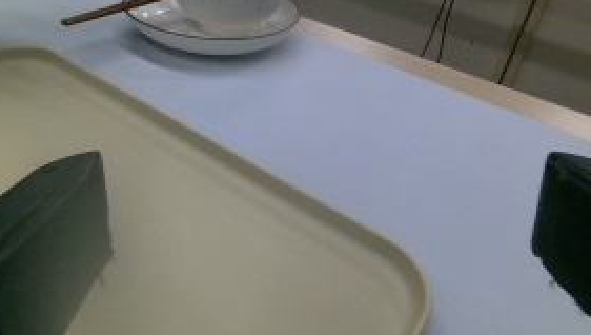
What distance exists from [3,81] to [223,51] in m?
0.181

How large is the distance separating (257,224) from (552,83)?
1.457m

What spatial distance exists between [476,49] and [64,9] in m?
1.344

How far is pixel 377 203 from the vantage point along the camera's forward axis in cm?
29.5

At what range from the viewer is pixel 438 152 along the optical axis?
0.349 m

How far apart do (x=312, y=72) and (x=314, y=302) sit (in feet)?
0.833

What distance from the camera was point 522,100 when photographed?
0.474 meters

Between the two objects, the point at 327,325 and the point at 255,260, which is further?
the point at 255,260

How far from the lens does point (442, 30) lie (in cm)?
153.4

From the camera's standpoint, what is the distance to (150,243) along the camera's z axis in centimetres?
24.3

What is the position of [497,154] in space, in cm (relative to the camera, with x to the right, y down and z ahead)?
(15.4, -1.0, 35.5)

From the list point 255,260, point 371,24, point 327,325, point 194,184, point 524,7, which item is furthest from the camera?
point 371,24

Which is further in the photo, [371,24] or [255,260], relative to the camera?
[371,24]

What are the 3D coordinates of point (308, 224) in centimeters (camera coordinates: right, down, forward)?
(0.7, 3.2, 26.7)

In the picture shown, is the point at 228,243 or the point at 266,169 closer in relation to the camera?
the point at 228,243

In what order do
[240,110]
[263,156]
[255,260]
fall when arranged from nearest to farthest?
[255,260], [263,156], [240,110]

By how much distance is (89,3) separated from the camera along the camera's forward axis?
0.508m

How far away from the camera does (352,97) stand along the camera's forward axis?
40.1 cm

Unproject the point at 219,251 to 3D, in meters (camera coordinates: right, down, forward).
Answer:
(-0.040, 0.044, 0.245)

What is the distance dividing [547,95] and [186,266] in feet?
4.969

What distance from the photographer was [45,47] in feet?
1.343

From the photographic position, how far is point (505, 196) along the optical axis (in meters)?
0.316

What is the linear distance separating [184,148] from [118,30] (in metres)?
0.224
